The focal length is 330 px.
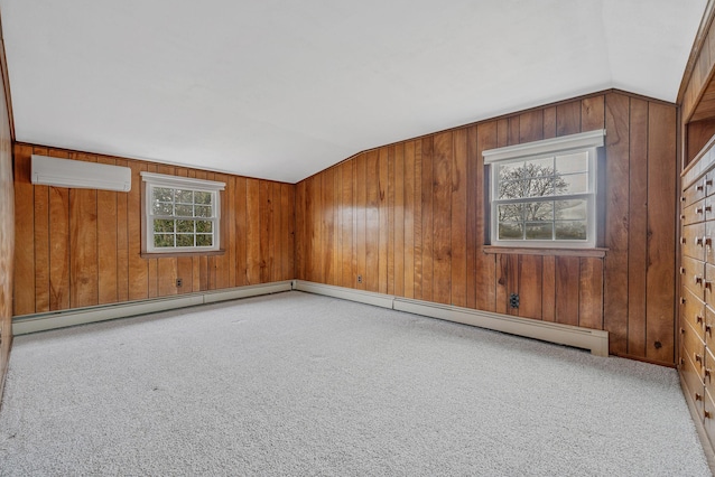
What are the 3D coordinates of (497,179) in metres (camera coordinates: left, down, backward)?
(-1.45, -0.61, -3.42)

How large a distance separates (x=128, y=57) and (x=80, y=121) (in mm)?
1302

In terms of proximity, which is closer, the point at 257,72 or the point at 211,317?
the point at 257,72

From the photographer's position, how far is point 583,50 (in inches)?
86.6

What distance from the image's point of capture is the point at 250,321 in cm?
373

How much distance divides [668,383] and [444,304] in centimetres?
195

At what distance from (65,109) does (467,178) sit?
3796 mm

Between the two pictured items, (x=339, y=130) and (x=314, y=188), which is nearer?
(x=339, y=130)

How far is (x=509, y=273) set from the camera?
331 centimetres

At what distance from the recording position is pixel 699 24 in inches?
64.1

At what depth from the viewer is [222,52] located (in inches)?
86.9

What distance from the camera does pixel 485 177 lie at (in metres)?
3.47

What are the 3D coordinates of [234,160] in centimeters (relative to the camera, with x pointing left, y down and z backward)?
(165, -105, -443)

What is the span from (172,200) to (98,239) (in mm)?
960

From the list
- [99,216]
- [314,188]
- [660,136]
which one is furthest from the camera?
[314,188]

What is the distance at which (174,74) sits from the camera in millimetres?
2453

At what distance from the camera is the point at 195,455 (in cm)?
147

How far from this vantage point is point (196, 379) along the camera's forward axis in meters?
2.26

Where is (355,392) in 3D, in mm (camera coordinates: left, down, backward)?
(10, 967, -2072)

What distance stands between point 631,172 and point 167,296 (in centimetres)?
513

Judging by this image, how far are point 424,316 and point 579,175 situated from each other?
219 centimetres

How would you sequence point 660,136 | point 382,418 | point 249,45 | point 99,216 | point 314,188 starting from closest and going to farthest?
point 382,418
point 249,45
point 660,136
point 99,216
point 314,188

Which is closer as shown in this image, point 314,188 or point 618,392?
point 618,392
